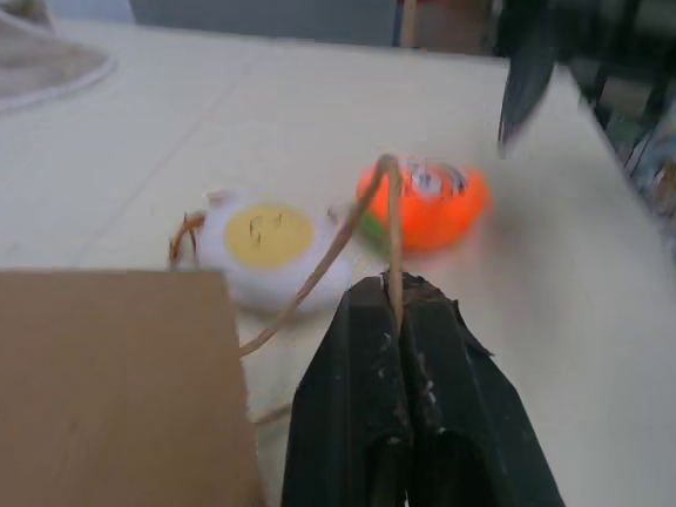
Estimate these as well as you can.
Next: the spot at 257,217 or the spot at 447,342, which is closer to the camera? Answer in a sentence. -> Of the spot at 447,342 and the spot at 257,217, the one nearer the lens is the spot at 447,342.
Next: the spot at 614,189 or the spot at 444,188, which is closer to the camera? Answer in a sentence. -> Of the spot at 444,188 and the spot at 614,189, the one nearer the lens is the spot at 444,188.
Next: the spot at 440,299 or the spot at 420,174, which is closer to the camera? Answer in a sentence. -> Of the spot at 420,174 and the spot at 440,299, the one nearer the lens is the spot at 440,299.
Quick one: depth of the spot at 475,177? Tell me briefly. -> The depth at the spot at 475,177 is 0.333 m.
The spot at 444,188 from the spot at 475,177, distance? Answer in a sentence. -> The 3D distance between the spot at 444,188 and the spot at 475,177 comes to 0.037 m.
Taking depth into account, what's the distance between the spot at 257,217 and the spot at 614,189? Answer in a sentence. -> distance from the spot at 257,217 to the spot at 614,189 is roughly 0.340 m
